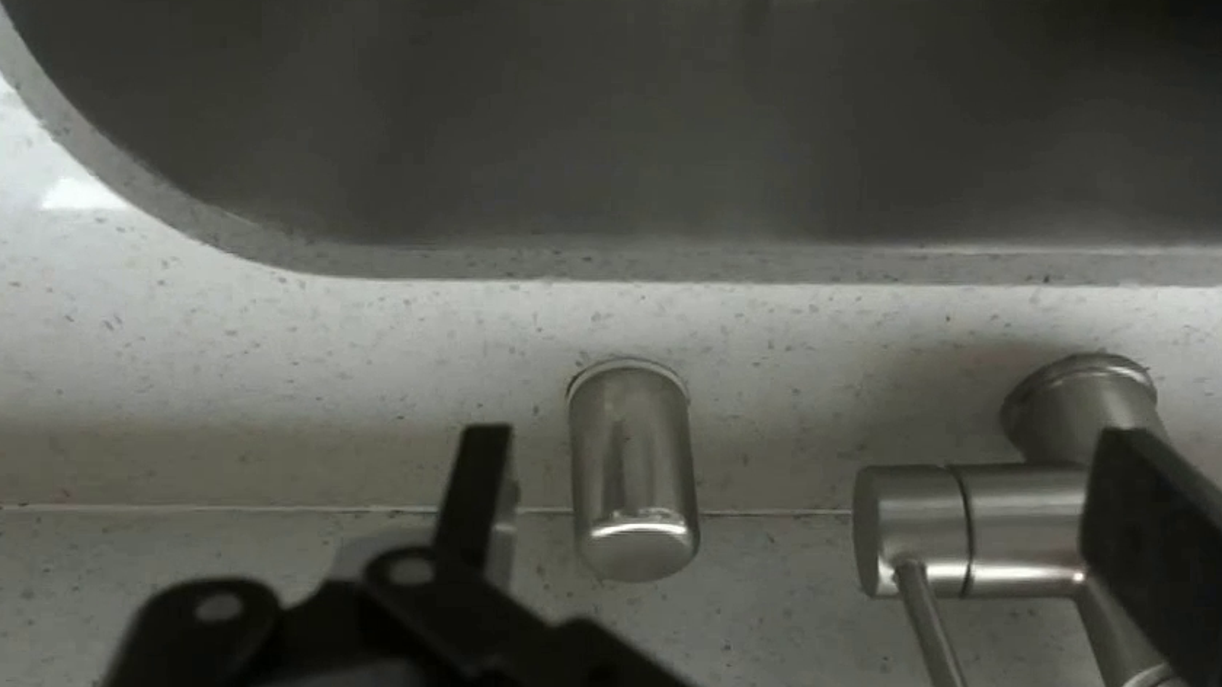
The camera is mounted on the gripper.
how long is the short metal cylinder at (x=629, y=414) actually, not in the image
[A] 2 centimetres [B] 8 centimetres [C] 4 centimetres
[B] 8 centimetres
